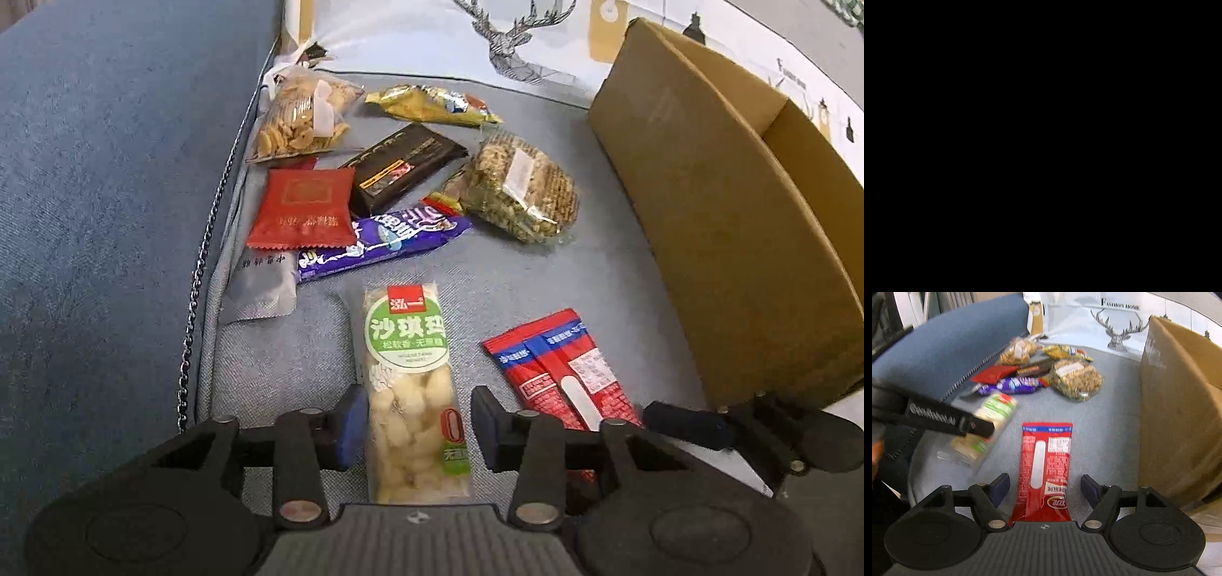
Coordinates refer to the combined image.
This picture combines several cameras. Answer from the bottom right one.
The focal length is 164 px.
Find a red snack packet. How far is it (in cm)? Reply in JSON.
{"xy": [1044, 466], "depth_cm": 14.5}
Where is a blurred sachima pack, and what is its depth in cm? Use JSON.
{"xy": [997, 410], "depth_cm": 20.5}
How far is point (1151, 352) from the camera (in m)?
0.194
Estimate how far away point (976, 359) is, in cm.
27.5
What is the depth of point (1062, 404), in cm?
23.7
